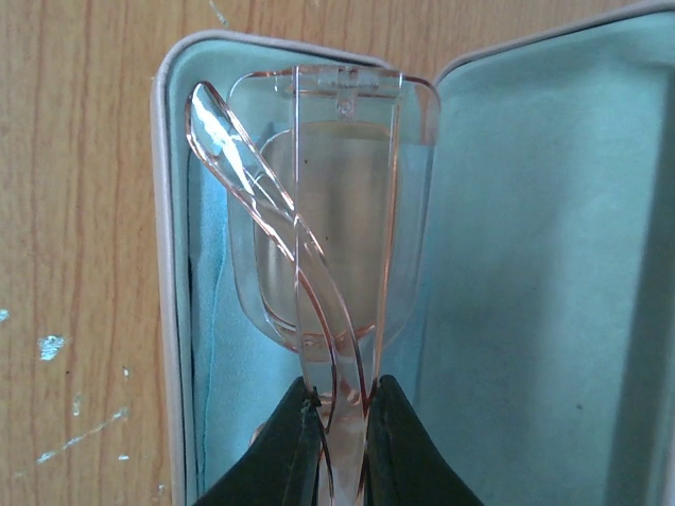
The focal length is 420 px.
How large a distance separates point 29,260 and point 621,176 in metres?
0.130

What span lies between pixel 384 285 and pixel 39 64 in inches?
3.52

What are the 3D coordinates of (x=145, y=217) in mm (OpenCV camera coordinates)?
(-48, -9, 104)

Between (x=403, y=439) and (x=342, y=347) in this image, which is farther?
(x=342, y=347)

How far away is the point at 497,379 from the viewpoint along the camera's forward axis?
0.375 ft

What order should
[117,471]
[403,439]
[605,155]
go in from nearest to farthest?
[403,439], [605,155], [117,471]

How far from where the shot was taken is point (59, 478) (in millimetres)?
104

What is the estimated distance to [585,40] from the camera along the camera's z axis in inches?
3.27

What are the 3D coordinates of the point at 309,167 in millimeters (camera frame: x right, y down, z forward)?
(-5, -16, 80)

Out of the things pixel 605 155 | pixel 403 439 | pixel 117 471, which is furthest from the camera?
pixel 117 471

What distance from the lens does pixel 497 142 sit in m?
0.106

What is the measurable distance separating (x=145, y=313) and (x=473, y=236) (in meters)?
0.090

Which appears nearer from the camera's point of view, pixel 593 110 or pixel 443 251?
pixel 593 110

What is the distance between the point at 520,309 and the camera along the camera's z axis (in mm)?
108

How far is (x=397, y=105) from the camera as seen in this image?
0.080m

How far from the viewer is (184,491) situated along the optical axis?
0.359 ft

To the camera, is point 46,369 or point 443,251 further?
point 443,251

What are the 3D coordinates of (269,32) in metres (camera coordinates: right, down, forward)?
(-0.018, -0.059, 0.110)

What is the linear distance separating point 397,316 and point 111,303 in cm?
7.1

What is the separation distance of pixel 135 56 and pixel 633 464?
0.467 ft

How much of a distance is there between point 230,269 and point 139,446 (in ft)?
0.178

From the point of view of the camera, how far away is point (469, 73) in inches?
4.20

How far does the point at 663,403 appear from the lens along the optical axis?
79 millimetres
